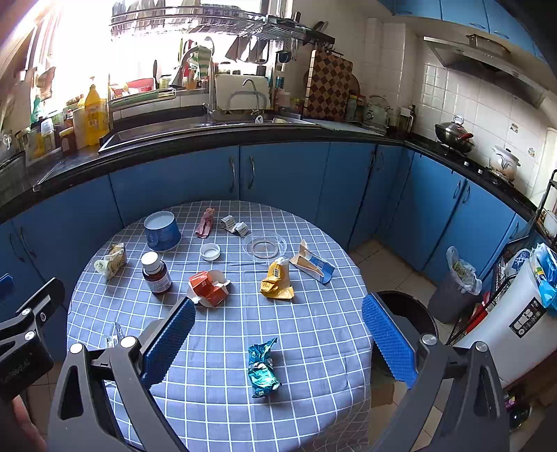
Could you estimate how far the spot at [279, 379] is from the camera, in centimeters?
That's 23.5 cm.
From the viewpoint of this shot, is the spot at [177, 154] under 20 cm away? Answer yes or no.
no
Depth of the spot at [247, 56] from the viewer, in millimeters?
I'd estimate 803 mm.
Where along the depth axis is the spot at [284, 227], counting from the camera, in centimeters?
It's roughly 50.9 cm from the lens.
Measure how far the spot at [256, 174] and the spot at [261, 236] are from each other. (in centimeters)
roughly 27.7 cm
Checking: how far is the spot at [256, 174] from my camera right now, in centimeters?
I'd estimate 66.5 cm.
